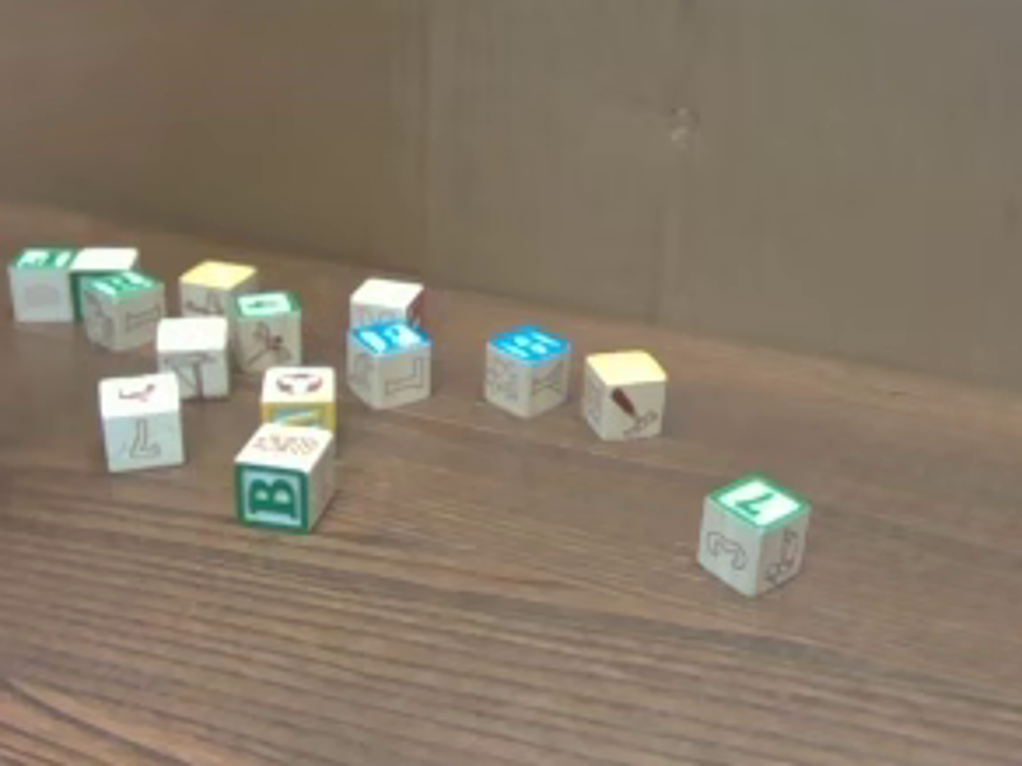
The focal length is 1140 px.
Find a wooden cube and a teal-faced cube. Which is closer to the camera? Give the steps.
Wooden cube: pixel (288, 459), depth ≈ 43.6 cm
Teal-faced cube: pixel (530, 358), depth ≈ 53.0 cm
Depths: 43.6 < 53.0
Answer: wooden cube
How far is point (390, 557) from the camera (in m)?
0.434
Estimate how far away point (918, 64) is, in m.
0.559
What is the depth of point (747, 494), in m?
0.430
